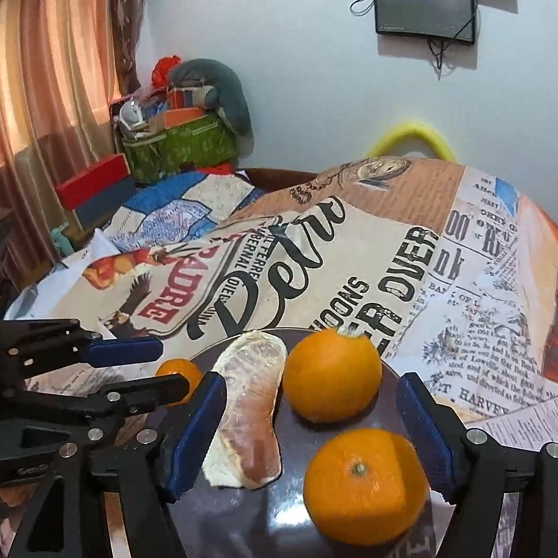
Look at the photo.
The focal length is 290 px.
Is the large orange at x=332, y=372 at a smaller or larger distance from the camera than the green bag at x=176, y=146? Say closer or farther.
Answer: Closer.
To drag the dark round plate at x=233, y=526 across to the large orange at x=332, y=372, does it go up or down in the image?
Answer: Up.
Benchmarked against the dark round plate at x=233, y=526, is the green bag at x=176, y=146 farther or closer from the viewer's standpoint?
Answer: Farther.
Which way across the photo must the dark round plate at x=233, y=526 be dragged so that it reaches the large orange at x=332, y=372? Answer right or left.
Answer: Right.
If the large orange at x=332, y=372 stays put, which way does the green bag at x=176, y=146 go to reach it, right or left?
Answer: Right.
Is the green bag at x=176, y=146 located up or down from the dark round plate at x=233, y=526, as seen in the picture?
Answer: Up.
